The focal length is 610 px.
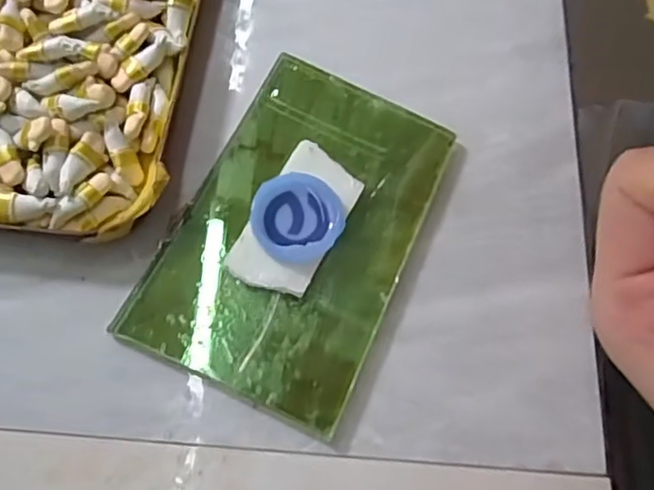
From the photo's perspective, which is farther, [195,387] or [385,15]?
[385,15]

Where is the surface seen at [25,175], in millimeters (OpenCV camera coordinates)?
(-89, -21, 175)

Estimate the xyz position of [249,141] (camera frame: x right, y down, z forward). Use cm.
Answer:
(-2.5, -3.3, 19.2)

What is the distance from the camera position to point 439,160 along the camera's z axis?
195mm

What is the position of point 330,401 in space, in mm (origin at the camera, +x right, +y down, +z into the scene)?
(1, 43, 168)

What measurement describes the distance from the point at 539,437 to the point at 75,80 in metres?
0.168

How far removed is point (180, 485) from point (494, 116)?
14.9cm

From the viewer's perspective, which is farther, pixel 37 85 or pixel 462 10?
pixel 462 10

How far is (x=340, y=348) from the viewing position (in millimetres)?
173

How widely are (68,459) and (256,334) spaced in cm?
6.2

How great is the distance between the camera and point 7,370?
0.168 m

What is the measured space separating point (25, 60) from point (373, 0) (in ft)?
0.390

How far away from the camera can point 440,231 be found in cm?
18.9

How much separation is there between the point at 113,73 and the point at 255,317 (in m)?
0.088

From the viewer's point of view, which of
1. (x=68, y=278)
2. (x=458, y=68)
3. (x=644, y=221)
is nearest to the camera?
(x=644, y=221)

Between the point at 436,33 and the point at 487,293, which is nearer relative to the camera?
the point at 487,293

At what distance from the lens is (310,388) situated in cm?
16.9

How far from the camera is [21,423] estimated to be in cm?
16.5

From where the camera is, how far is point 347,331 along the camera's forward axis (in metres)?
0.175

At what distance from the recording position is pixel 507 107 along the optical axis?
0.675ft

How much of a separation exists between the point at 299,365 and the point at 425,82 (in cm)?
10.5

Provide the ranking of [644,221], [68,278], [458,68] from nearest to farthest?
[644,221], [68,278], [458,68]

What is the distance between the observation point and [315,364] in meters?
0.171
